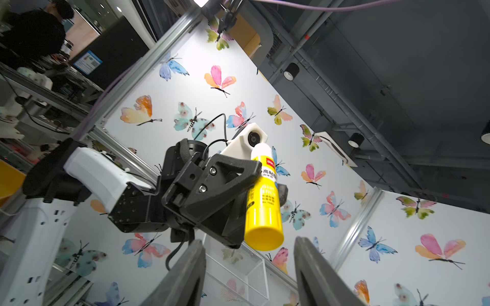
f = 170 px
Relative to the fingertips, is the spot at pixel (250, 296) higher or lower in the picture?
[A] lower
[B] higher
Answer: [A]
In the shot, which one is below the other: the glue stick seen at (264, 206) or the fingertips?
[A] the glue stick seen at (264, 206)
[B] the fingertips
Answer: [B]
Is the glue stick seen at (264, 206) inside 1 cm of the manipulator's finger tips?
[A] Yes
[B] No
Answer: [B]
